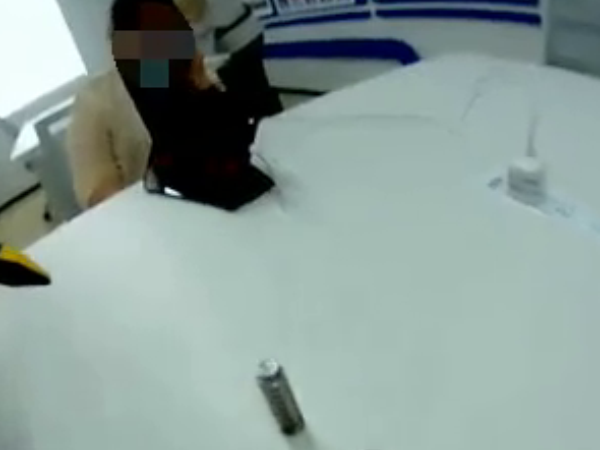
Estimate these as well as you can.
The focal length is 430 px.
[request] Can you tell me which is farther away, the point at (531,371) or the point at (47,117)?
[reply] point at (47,117)
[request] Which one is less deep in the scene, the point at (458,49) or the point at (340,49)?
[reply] point at (458,49)
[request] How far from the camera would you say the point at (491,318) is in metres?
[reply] 0.276
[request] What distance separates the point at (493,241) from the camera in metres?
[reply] 0.346
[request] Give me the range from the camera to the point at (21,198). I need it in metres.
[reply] 3.738
